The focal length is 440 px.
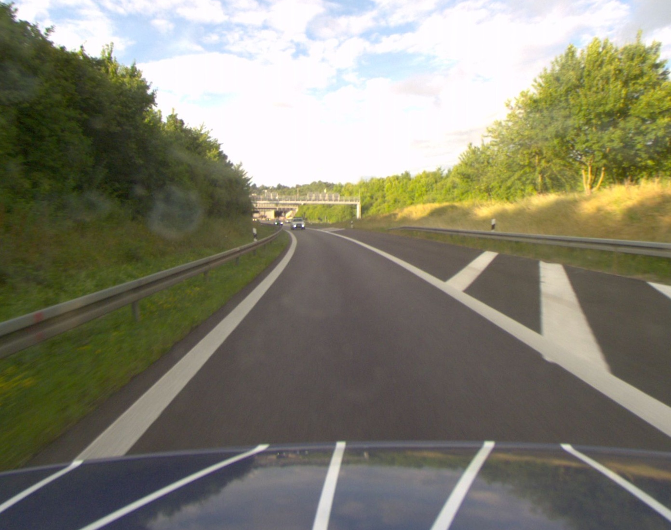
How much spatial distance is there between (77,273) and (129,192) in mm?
8270

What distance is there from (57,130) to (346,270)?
30.4 ft

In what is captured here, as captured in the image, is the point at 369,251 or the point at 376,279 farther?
the point at 369,251

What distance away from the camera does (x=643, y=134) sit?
21368 mm

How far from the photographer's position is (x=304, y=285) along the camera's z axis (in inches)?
435

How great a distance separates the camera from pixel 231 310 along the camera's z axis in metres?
8.61

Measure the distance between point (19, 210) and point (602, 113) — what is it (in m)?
25.2

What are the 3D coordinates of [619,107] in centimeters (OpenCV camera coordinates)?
(1384, -766, 2042)

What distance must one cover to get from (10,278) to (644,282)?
40.6 feet

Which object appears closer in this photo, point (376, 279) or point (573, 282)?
point (573, 282)

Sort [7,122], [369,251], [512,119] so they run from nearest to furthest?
[7,122] < [369,251] < [512,119]

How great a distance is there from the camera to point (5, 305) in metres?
7.77

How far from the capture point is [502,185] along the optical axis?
31.3 metres

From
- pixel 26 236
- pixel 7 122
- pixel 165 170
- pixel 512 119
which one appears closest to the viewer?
pixel 26 236

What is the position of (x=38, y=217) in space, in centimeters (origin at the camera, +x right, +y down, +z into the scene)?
(-781, -128, 1165)

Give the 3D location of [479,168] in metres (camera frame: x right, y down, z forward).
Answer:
(13.83, -9.27, 41.00)

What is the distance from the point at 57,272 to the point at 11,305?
2.35 metres

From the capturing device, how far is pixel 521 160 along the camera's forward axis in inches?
1092

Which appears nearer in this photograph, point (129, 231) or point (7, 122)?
point (7, 122)

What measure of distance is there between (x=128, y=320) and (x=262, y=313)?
2240 millimetres

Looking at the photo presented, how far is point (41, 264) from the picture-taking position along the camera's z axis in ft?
32.0

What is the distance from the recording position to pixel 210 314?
804 centimetres

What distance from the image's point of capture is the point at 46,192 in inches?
459
